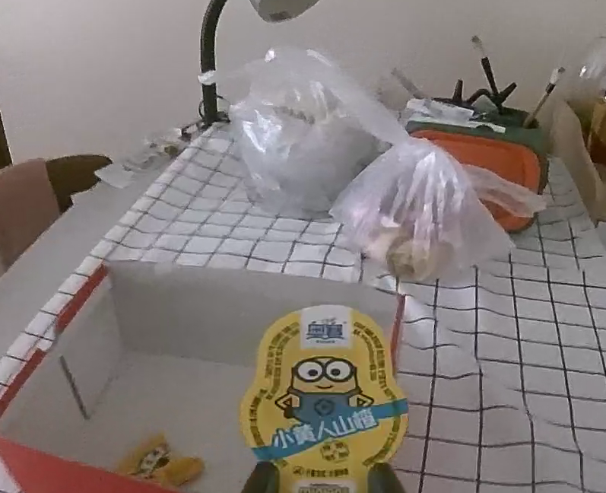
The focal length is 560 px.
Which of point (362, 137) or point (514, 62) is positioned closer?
point (362, 137)

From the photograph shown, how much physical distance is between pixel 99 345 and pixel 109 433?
0.274 ft

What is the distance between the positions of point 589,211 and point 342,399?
29.15 inches

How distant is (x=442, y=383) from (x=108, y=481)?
1.059 feet

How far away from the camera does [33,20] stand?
1116 mm

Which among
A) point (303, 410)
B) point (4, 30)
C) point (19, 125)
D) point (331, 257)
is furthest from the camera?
point (19, 125)

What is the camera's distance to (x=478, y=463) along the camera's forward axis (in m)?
0.433

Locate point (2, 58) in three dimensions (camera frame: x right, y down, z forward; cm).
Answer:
(-71.5, -48.0, 117.9)

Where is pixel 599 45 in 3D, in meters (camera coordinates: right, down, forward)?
(0.508, -0.375, 0.857)

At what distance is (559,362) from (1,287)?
0.682 meters

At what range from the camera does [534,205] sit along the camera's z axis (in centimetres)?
64.3

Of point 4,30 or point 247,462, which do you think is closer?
point 247,462

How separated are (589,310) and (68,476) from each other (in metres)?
0.567

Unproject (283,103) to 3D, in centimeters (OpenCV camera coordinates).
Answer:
(-2.7, -19.6, 75.9)

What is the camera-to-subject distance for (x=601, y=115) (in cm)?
80.8

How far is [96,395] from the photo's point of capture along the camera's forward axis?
50.2cm

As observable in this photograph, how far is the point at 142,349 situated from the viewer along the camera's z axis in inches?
21.81

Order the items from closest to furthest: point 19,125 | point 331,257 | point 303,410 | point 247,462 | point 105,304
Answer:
point 303,410 < point 247,462 < point 105,304 < point 331,257 < point 19,125

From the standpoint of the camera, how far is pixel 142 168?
3.119 ft

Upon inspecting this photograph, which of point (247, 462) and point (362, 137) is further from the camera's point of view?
point (362, 137)

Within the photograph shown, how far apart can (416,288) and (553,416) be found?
224mm

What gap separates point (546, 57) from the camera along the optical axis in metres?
0.957

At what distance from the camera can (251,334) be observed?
51.6 centimetres
